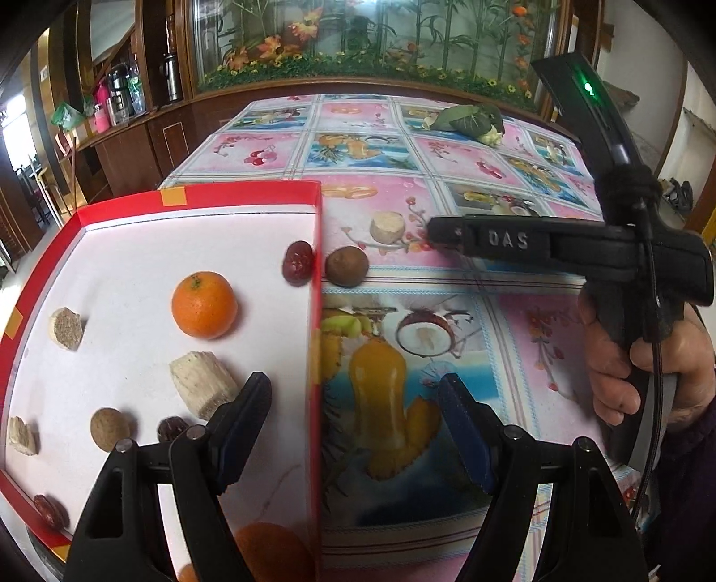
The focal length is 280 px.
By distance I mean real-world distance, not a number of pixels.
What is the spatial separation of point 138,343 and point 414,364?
6.18 inches

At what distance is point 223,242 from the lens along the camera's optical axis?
177 mm

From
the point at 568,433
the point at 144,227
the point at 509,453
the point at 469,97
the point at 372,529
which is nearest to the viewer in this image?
the point at 509,453

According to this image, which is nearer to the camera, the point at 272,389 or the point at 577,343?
the point at 272,389

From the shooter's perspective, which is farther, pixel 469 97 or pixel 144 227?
pixel 469 97

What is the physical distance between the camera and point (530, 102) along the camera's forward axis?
92.7 centimetres

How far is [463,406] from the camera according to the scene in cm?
8.7

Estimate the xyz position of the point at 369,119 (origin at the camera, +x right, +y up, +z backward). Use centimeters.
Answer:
(2.4, 31.3, -39.7)

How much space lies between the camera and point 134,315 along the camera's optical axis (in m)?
0.13

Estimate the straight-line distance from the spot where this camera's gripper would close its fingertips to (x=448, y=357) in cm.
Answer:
5.2

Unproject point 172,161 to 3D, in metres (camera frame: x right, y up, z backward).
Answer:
(-0.929, 0.717, -1.037)

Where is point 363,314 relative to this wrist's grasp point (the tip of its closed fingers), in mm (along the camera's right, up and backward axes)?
(5, 28, -27)

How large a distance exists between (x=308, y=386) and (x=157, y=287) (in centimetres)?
12.0

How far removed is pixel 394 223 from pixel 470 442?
0.506ft

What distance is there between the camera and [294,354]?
5.30 inches

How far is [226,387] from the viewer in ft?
0.33

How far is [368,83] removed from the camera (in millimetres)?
910

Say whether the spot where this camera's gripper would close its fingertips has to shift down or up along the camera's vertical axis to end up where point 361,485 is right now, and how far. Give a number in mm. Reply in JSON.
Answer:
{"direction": "down", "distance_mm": 44}

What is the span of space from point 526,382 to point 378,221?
14.4 centimetres

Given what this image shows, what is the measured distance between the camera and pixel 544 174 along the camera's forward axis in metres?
0.34

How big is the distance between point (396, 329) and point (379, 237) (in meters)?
0.07

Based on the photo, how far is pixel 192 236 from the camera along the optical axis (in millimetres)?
179

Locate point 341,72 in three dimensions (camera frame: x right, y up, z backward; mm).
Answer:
(-61, 1039, -920)

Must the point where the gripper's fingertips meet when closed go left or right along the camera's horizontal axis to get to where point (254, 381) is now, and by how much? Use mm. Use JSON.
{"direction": "left", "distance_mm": 40}

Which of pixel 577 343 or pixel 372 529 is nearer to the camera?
pixel 372 529

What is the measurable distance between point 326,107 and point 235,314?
1.518 feet

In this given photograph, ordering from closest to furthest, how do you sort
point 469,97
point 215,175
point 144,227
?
point 144,227, point 215,175, point 469,97
